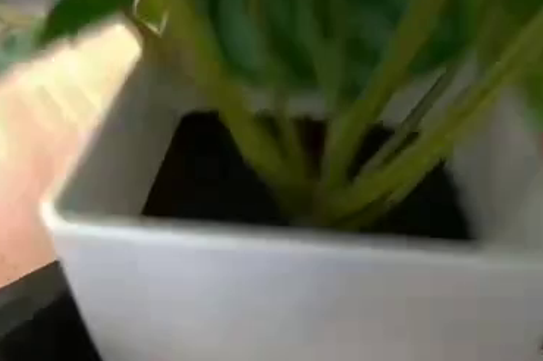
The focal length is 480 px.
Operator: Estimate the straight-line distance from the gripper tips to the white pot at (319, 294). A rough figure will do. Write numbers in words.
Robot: two inches
